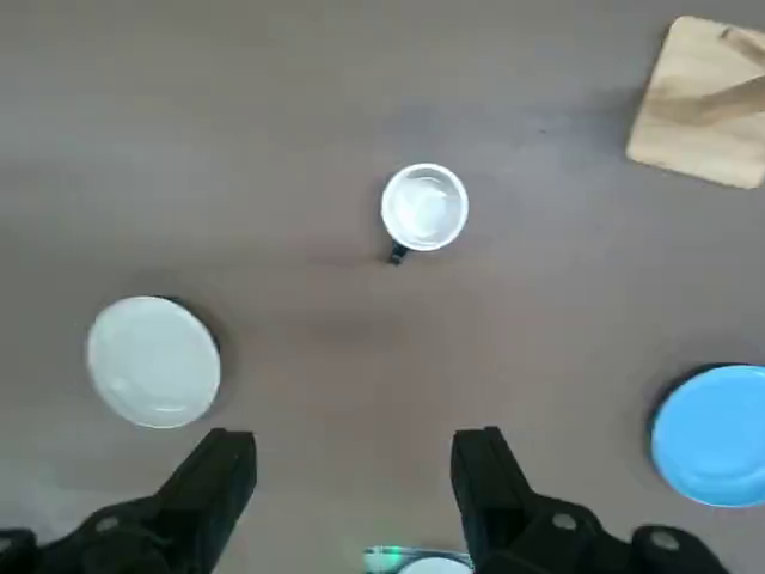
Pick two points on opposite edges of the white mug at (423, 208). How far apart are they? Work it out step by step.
Real size ≈ 10.1 cm
Edges: (381, 219), (467, 198)
Apparent size = √((467 - 381)² + (219 - 198)²) = 89 px
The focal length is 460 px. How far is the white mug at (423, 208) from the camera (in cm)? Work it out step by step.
Distance = focal length · real size / apparent size = 460 · 10.1 / 89 = 52.2 cm
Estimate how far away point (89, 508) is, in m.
0.75
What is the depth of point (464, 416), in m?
0.65
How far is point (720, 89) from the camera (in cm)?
52.3
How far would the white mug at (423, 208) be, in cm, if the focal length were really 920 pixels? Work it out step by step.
Distance = focal length · real size / apparent size = 920 · 10.1 / 89 = 104.4 cm
